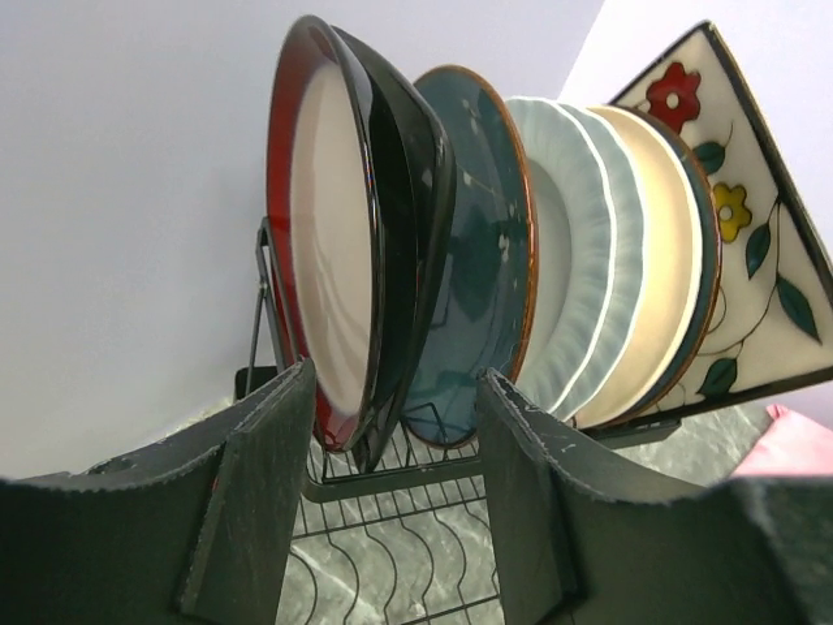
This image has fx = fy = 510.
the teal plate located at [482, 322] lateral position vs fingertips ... 1.4 inches to the right
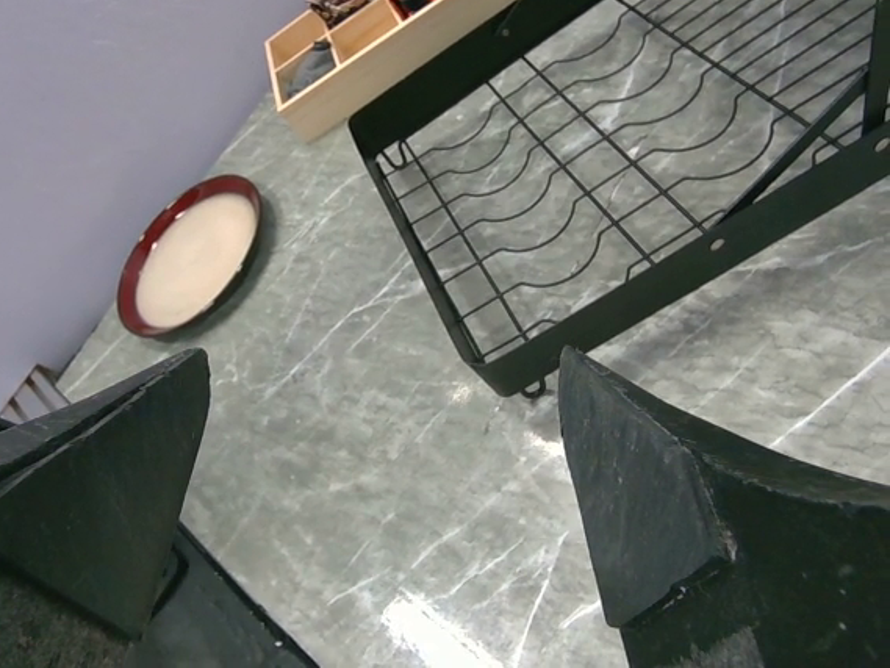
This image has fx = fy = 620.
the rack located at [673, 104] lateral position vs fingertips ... 8.1 inches to the right
